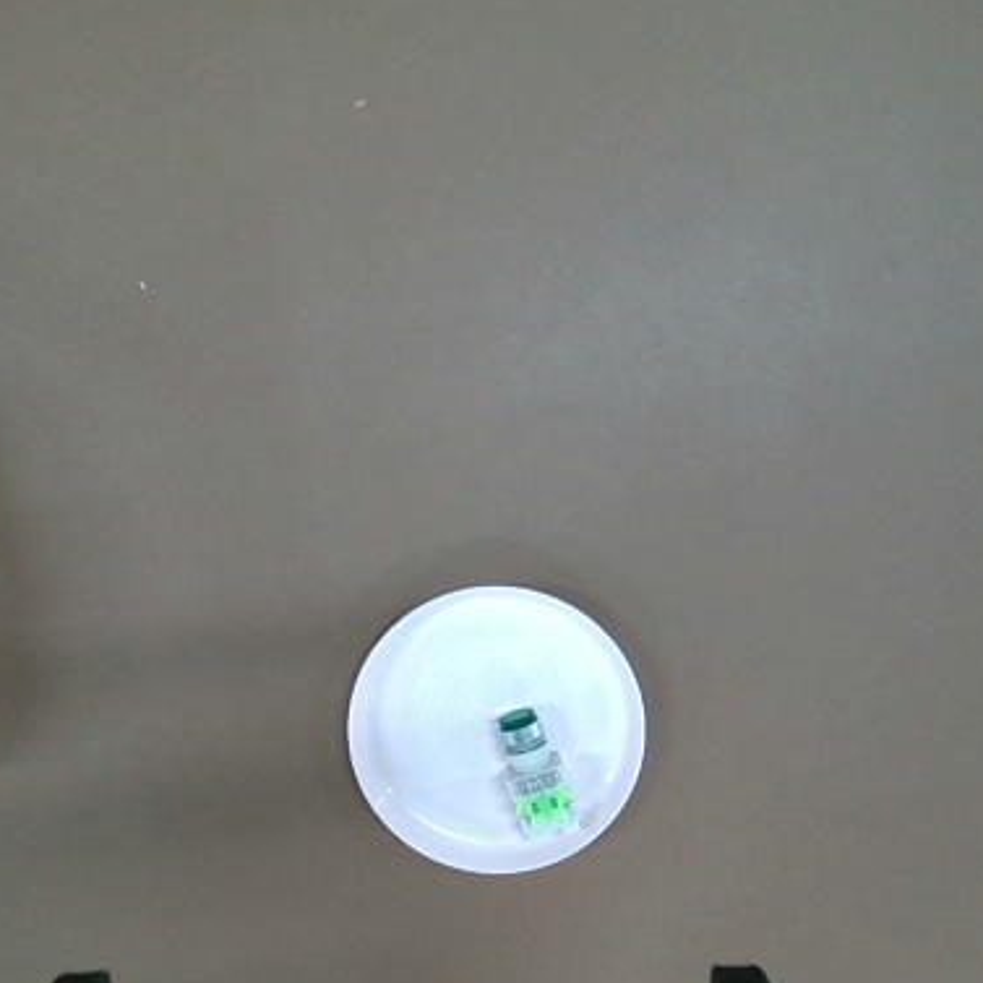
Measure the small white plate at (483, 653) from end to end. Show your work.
True span ≈ 18.5 cm
Edges: (348, 730), (645, 730)
Span in pixels = 645 - 348 = 297 px
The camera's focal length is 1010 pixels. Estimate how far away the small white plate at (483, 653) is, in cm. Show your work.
Depth = focal length · true span / span in pixels = 1010 · 18.5 / 297 = 62.9 cm
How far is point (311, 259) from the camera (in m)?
0.60
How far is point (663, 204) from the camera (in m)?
0.59
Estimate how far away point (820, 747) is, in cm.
63.9
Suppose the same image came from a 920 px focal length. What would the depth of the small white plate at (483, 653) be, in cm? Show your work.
Depth = focal length · true span / span in pixels = 920 · 18.5 / 297 = 57.3 cm
